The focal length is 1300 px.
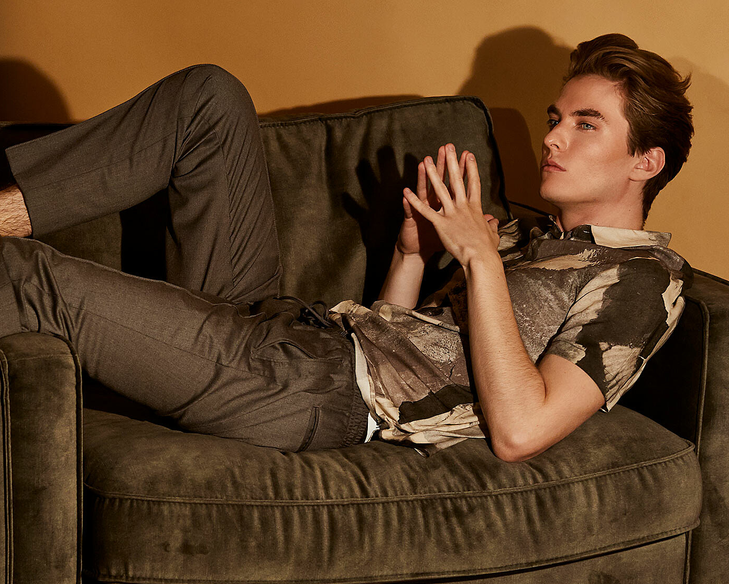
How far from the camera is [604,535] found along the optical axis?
1909 mm

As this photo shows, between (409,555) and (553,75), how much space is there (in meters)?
1.34

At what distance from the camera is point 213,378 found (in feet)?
6.06

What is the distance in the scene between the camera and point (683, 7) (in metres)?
2.71

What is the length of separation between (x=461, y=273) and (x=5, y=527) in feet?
3.17

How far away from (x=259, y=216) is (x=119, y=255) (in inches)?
12.0

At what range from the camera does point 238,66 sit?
290cm

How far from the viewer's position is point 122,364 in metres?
1.80

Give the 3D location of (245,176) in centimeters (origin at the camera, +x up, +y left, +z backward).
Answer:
(19, 20, -212)

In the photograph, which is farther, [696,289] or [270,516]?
[696,289]

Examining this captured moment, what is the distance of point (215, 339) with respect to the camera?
1.85m

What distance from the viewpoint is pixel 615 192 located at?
218cm

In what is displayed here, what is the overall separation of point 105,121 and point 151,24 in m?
0.92

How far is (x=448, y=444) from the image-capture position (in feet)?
6.39

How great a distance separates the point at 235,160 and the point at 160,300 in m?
0.35

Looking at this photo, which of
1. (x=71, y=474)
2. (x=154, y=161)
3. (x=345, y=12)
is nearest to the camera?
(x=71, y=474)

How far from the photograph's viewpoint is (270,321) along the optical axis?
77.4 inches

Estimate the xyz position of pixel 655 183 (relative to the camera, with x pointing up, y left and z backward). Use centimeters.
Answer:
(18, -49, -224)

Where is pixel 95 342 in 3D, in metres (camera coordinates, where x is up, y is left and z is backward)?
(-0.07, 0.37, -1.78)

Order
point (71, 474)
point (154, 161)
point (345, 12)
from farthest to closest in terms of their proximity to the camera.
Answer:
point (345, 12), point (154, 161), point (71, 474)

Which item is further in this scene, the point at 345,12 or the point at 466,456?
the point at 345,12

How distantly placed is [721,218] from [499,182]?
0.59m

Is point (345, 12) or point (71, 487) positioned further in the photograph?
point (345, 12)
